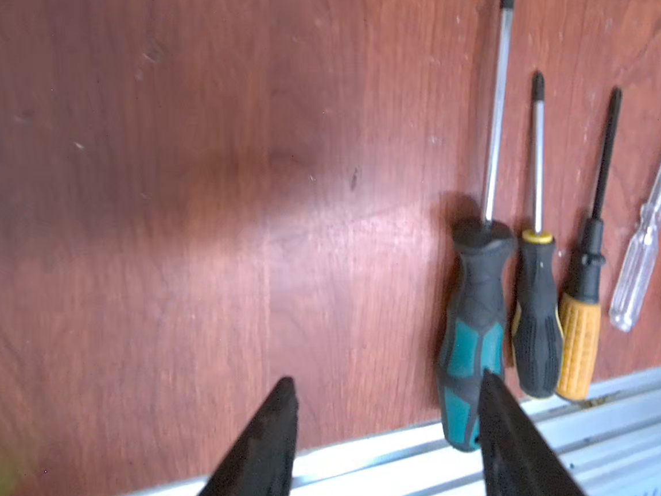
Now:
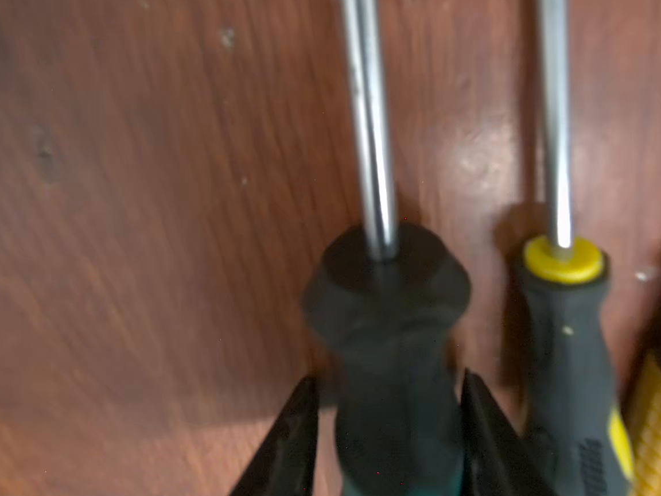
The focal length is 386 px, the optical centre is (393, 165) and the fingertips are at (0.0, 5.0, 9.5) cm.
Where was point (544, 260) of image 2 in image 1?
[531, 236]
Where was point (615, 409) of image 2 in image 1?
[556, 307]
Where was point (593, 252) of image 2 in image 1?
[548, 233]
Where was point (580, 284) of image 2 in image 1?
[546, 243]
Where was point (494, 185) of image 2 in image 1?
[513, 207]
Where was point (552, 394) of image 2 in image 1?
[534, 295]
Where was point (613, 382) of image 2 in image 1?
[555, 294]
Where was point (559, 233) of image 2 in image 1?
[536, 226]
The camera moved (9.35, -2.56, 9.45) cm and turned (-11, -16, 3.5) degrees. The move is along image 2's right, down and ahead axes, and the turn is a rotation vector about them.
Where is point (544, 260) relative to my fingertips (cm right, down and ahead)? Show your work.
In image 1: (531, 236)
Lens distortion: small
Corrected for the turn = (531, 236) rotated by (11, 16, -3.5) degrees = (669, 153)
Parallax in x = 669 - 544 = 125 px
Pixels from centre = 669 - 393 = 276 px
Depth = (focal length × move right - pixels from centre × move ahead) / parallax = (386 × 9.35 - 276 × 9.45) / 125 = (3609.1 - 2608.2) / 125 = 1000.9 / 125 = 8.0 cm
Right of the camera = (x - centre x) × depth / focal length = (544 - 393) × 8.0 / 386 = 3.1 cm
Down from the camera = (y - centre y) × depth / focal length = (260 - 165) × 8.0 / 386 = 2.0 cm
Offset = (right, down, depth) - fingertips = (3.1, 2.0, 8.0) - (0.0, 5.0, 9.5) = (3.1, -3.0, -1.5) cm
Between the fingers? no
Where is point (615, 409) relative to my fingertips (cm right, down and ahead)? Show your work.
In image 1: (556, 307)
Lens distortion: small
Corrected for the turn = (556, 307) rotated by (11, 16, -3.5) degrees = (698, 230)
Parallax in y = 230 - 409 = -179 px
Pixels from centre = 230 - 165 = 65 px
Depth = (focal length × move down - pixels from centre × move ahead) / parallax = (386 × (-2.56) - 65 × 9.45) / (-179) = (-988.16 - 614.25) / (-179) = -1602.41 / (-179) = 9.0 cm
Right of the camera ≈ 5.2 cm
Down from the camera ≈ 5.3 cm
Offset = (right, down, depth) - fingertips = (5.2, 5.3, 9.0) - (0.0, 5.0, 9.5) = (5.2, 0.3, -0.5) cm
Between the fingers? no
